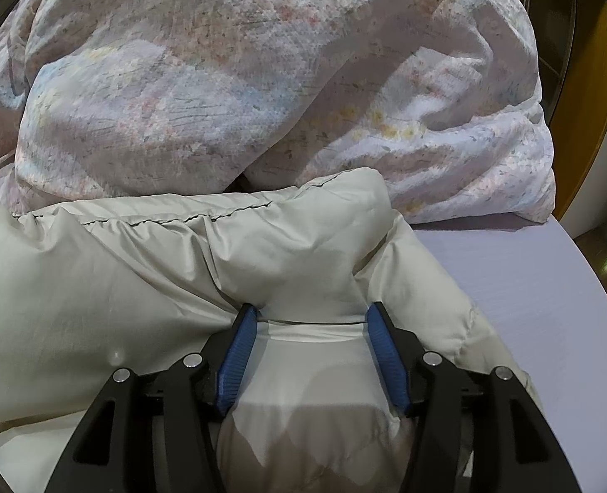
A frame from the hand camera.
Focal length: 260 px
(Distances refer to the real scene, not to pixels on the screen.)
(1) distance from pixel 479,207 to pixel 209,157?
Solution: 200mm.
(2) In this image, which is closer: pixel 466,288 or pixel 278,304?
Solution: Pixel 278,304.
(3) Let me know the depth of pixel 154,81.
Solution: 102mm.
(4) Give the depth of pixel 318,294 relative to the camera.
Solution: 111mm.
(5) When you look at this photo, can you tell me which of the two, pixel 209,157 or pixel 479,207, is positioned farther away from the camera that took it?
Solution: Pixel 479,207.
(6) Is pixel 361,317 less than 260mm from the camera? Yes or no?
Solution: Yes.
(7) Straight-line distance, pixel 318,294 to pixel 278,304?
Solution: 19mm.
